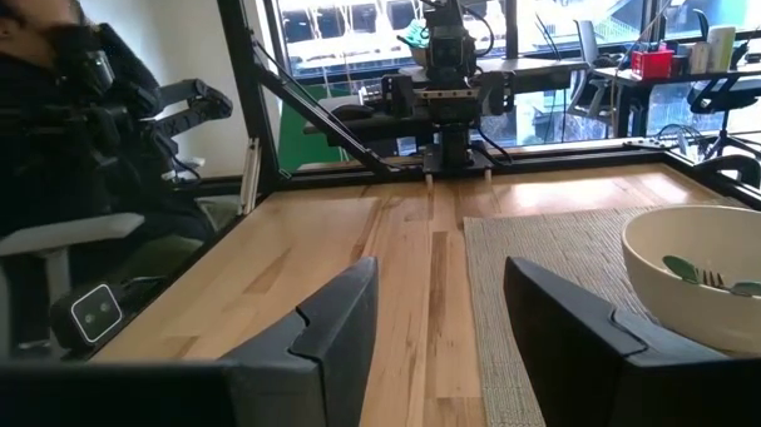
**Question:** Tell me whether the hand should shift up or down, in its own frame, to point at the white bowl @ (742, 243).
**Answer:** In the gripper's own frame, the vertical direction toward the white bowl @ (742, 243) is down.

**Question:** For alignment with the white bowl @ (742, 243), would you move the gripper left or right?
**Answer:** Measured against the claw, the white bowl @ (742, 243) lies right.

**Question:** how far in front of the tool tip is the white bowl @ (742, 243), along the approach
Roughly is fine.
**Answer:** The gripper's remaining advance to be level with the white bowl @ (742, 243) is 0.22 meters.

